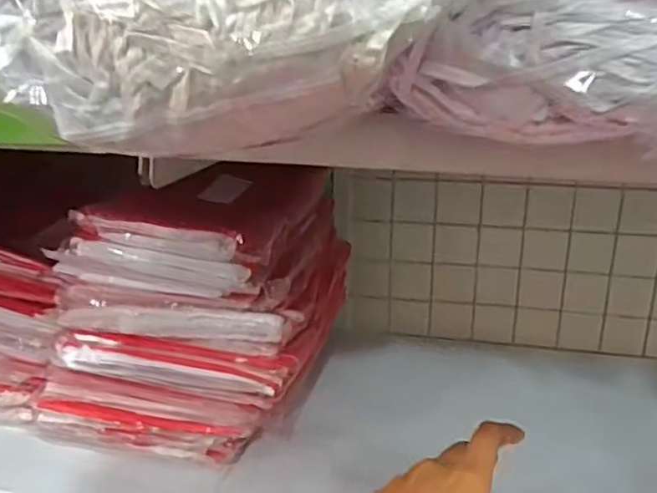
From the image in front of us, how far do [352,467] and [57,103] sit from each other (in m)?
0.412

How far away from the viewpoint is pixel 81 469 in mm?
534

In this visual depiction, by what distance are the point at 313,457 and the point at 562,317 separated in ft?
1.161

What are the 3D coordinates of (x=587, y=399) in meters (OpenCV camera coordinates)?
(0.251, 0.149, 0.603)

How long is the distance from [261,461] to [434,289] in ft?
1.046

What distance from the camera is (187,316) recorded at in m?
0.488

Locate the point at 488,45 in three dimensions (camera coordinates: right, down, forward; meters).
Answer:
(0.058, -0.073, 0.225)

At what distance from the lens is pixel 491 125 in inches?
9.85

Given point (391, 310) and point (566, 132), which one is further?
point (391, 310)

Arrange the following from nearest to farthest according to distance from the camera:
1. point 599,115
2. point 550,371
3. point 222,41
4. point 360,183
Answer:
1. point 222,41
2. point 599,115
3. point 550,371
4. point 360,183

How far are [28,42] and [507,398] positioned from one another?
51.8cm

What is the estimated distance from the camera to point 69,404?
1.726 ft

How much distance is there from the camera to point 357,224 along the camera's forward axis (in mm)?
751

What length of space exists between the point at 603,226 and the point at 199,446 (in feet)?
1.576

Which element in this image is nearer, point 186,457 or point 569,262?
point 186,457

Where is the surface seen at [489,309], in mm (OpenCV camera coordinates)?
(192, 75, 743)

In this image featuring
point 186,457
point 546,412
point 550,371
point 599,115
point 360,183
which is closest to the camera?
point 599,115

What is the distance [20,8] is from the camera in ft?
0.734

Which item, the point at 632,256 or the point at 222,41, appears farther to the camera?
the point at 632,256

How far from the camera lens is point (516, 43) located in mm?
224

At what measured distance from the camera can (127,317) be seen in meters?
0.486

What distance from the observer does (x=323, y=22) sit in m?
0.192

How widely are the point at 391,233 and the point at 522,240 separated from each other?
5.92 inches
